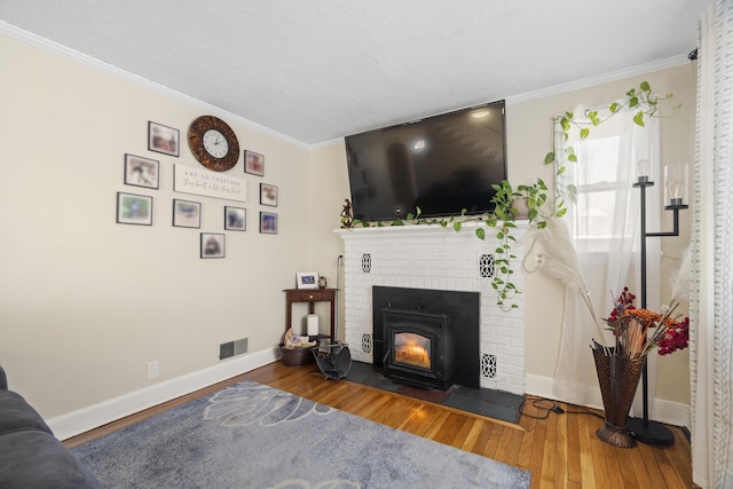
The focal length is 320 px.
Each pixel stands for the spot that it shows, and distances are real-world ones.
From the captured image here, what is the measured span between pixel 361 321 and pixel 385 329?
48 cm

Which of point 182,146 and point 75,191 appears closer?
point 75,191

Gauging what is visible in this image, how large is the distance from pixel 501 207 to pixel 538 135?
626mm

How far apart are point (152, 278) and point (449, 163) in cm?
243

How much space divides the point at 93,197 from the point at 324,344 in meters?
2.20

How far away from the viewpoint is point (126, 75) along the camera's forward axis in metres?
2.23

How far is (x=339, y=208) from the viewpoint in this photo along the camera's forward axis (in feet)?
11.6

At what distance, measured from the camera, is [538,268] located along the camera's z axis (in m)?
2.48

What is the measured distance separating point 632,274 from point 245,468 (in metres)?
2.65

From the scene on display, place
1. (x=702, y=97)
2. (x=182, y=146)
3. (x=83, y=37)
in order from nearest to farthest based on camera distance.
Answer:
1. (x=702, y=97)
2. (x=83, y=37)
3. (x=182, y=146)

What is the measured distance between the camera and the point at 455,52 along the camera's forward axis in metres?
2.01

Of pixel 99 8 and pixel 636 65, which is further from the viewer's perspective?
pixel 636 65

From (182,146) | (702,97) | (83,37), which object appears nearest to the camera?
(702,97)

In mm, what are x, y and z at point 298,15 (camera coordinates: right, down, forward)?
(-356, -1196, 1693)

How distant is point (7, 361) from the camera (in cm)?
178

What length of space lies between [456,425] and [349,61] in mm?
2452

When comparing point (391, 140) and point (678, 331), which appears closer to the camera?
point (678, 331)

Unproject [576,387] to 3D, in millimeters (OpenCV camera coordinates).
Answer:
(1503, 1024, 2318)

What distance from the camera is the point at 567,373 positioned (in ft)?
7.71

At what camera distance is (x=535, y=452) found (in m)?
1.80

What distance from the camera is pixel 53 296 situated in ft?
6.33

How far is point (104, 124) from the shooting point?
2146 mm

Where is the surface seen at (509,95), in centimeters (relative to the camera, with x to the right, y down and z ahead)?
(113, -118, 256)
